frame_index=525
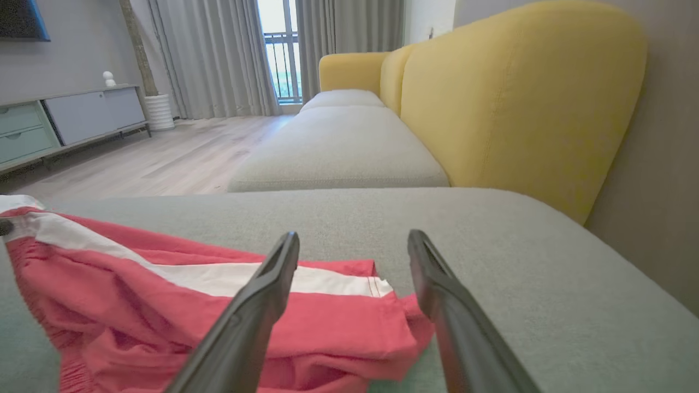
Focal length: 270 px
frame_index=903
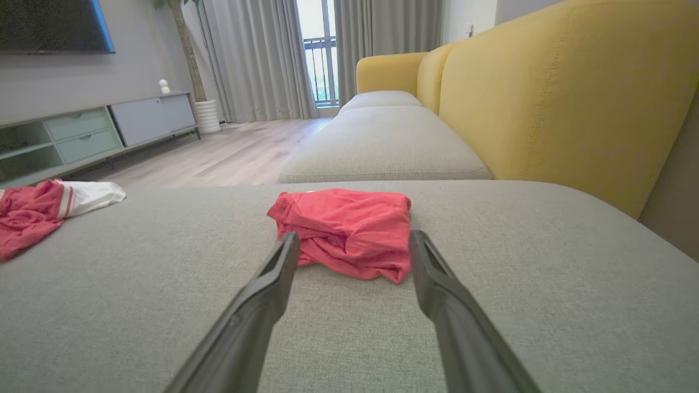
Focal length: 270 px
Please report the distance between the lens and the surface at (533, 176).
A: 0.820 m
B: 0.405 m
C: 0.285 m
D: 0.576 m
D
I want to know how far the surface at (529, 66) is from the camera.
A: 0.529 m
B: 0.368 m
A
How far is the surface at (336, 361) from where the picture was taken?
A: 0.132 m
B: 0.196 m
B
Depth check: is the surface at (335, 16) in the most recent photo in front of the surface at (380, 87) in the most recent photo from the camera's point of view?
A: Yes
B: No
B
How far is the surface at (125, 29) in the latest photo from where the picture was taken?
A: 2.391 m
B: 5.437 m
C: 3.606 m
A
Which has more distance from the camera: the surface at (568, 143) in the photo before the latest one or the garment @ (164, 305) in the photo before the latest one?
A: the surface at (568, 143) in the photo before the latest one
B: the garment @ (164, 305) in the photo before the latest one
A
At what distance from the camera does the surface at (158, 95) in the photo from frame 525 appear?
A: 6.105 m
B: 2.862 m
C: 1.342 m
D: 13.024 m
B
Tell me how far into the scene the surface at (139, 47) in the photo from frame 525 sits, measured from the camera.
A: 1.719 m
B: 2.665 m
B
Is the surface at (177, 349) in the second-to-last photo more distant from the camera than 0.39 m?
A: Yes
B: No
B
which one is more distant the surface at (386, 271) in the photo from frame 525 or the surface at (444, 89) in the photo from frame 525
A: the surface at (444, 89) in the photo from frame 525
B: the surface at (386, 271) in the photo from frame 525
A
